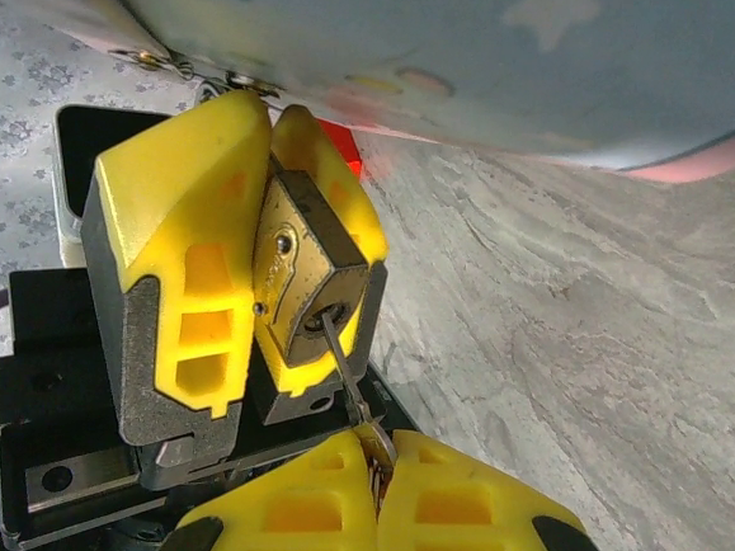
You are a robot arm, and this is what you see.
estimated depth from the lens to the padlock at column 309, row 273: 8.4 cm.
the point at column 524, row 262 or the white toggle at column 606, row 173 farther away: White toggle not visible.
